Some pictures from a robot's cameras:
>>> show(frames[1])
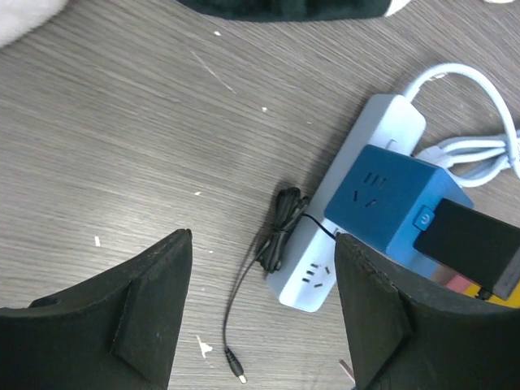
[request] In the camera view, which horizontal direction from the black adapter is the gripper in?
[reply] Left.
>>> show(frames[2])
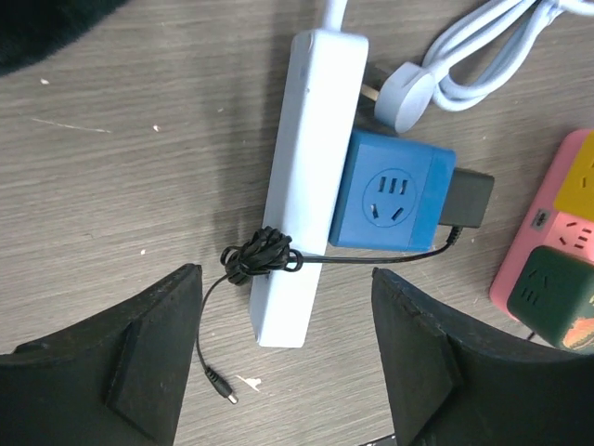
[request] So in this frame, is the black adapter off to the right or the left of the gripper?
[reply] Right.
